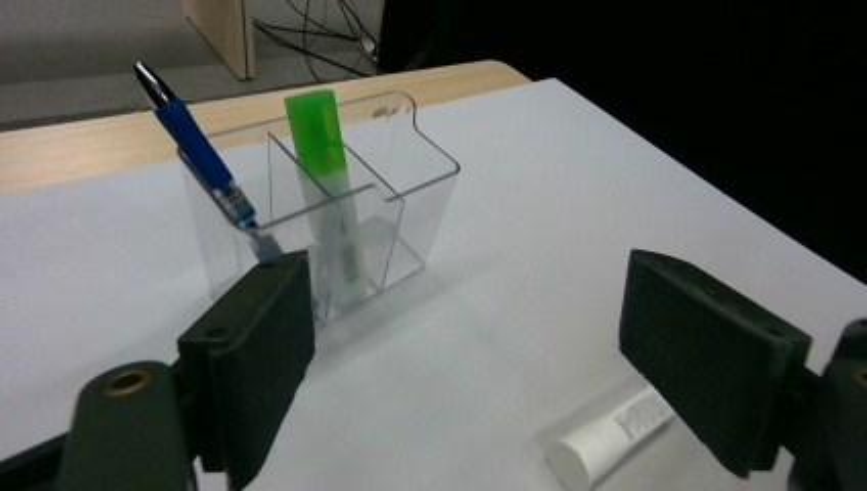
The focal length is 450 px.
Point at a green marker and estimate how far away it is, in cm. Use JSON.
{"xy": [311, 107], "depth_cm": 21.0}
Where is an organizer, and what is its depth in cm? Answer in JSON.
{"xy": [375, 221], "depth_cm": 21.9}
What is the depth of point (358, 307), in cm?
27.3
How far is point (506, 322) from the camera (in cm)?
29.1
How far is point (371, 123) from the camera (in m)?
0.254
